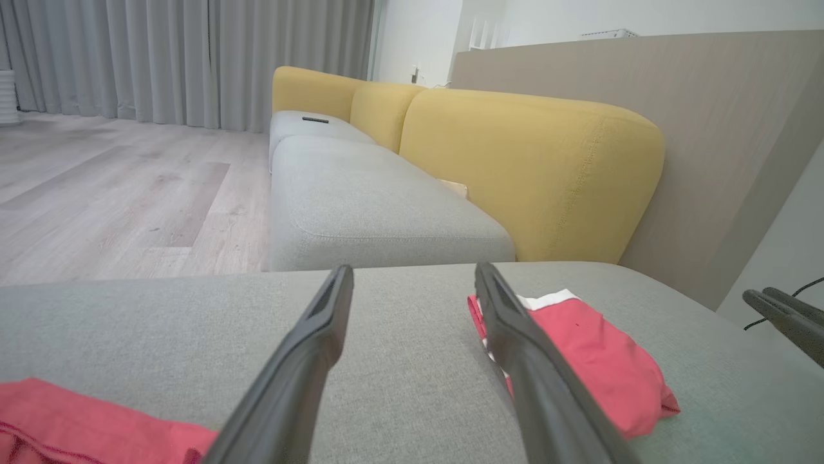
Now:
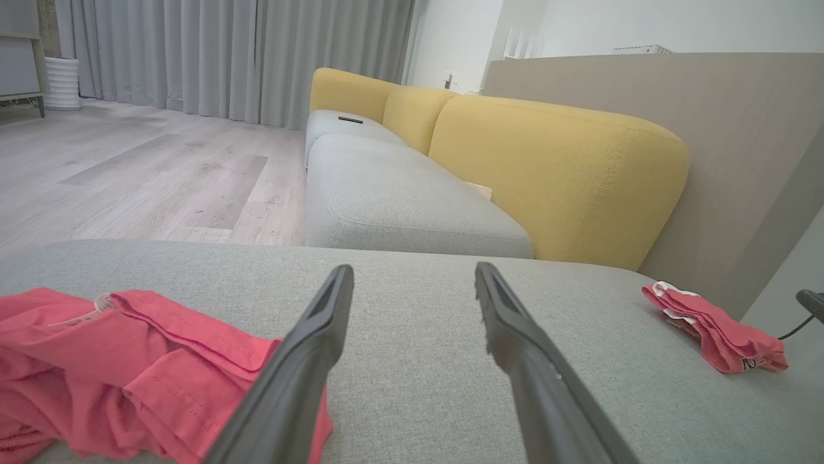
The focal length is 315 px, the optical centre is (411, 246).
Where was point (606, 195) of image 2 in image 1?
[585, 188]
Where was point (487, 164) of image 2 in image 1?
[460, 159]
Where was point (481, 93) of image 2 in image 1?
[449, 86]
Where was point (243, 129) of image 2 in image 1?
[202, 136]
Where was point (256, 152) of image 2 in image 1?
[217, 159]
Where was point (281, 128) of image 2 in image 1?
[244, 132]
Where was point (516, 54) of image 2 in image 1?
[482, 44]
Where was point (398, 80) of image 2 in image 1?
[363, 76]
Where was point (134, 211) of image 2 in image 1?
[80, 234]
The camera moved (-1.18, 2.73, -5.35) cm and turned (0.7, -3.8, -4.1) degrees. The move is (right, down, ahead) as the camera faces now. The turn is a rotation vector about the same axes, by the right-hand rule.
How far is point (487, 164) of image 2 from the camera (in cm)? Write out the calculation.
In image 1: (460, 159)
Lens distortion: small
Corrected for the turn = (460, 159) rotated by (-0.7, 3.8, 4.1) degrees = (487, 167)
Disparity in y = 167 - 164 = 3 px, too small to triangulate
Depth ≈ 116.4 cm
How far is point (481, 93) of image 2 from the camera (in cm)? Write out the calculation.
In image 1: (449, 86)
Lens distortion: small
Corrected for the turn = (449, 86) rotated by (-0.7, 3.8, 4.1) degrees = (481, 93)
Disparity in x = 481 - 481 = 0 px, too small to triangulate
Depth ≈ 187.9 cm
